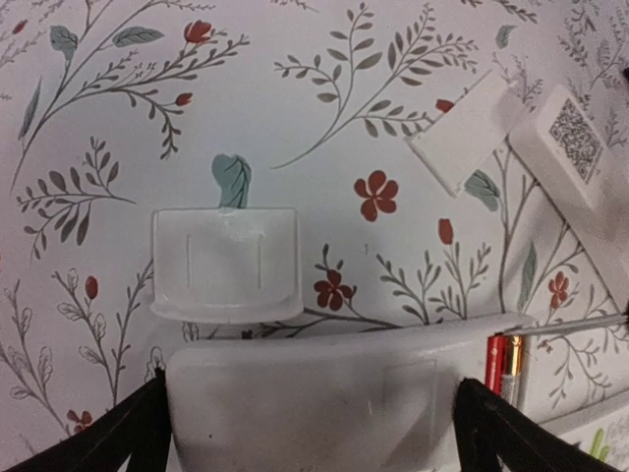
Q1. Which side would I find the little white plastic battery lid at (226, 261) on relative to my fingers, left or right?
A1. Left.

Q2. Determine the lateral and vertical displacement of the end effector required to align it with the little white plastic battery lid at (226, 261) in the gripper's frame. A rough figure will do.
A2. 3 cm left, 3 cm up.

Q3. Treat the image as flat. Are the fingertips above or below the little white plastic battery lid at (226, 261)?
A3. Below.

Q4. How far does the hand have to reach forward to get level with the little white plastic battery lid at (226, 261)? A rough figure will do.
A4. 3 cm.

